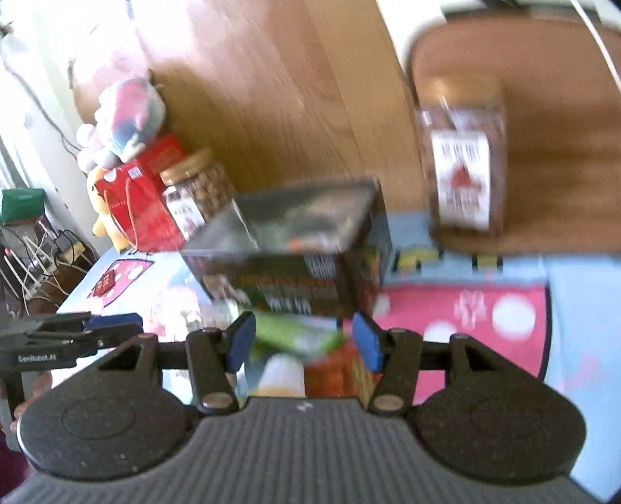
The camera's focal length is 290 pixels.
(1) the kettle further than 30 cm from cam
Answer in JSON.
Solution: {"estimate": null}
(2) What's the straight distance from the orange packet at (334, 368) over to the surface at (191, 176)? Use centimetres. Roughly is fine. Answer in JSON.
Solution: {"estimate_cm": 33}
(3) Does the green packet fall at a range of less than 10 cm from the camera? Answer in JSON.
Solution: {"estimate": false}
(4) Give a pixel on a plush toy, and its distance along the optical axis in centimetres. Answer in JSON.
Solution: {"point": [128, 113], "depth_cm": 39}
